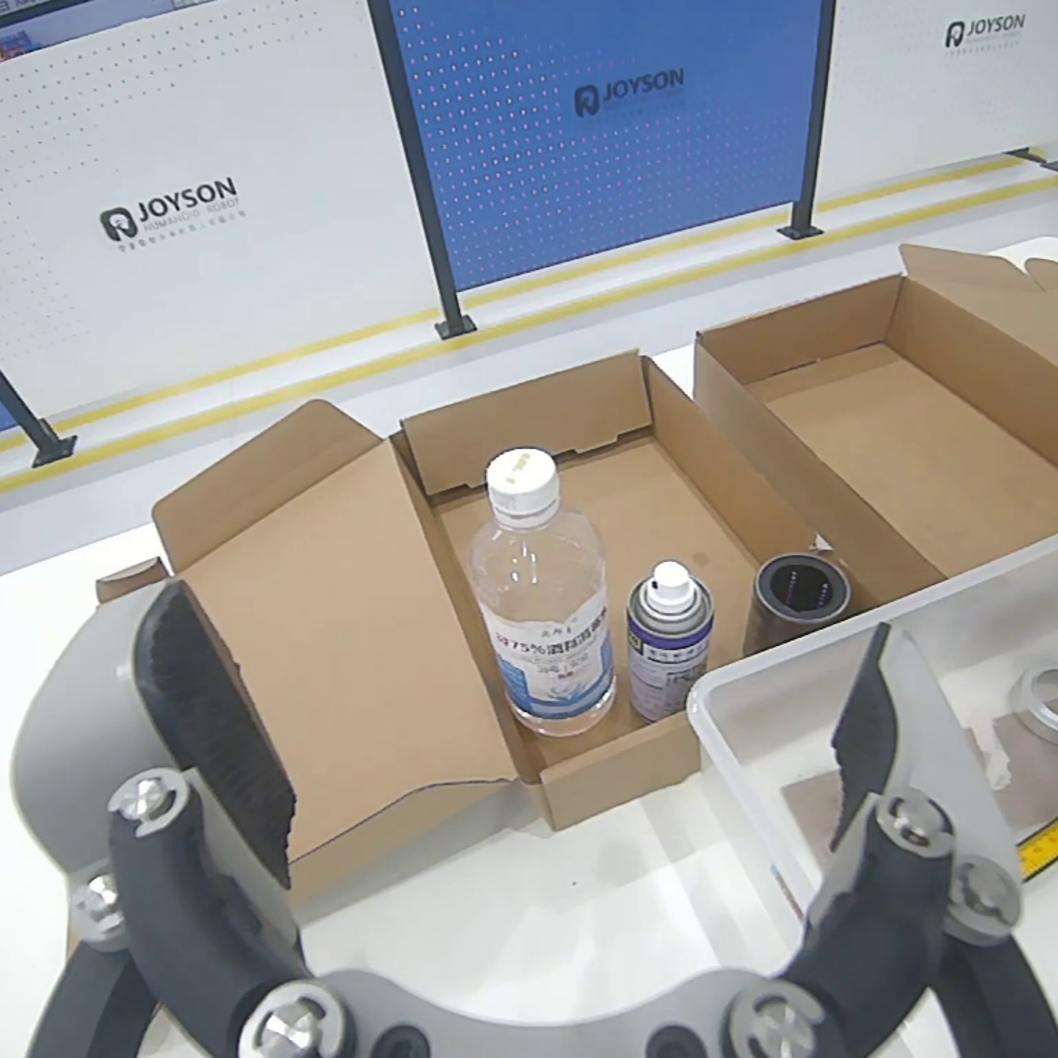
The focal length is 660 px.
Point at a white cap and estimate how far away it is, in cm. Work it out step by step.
Position in the image: (524, 480)
Endpoints: (519, 450), (527, 522)
Apparent size = √((527 − 519)² + (522 − 450)²) = 72 px
Physical size ≈ 3.1 cm
Depth = focal length × physical size / apparent size = 660 × 3.1 / 72 = 28.4 cm
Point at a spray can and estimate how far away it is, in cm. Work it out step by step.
Position in the image: (670, 616)
Endpoints: (628, 641), (710, 641)
Apparent size = 710 − 628 = 82 px
Physical size ≈ 4.1 cm
Depth = focal length × physical size / apparent size = 660 × 4.1 / 82 = 33.0 cm
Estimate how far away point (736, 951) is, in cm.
31.6
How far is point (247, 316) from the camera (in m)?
2.206
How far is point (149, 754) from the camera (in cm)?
9.5
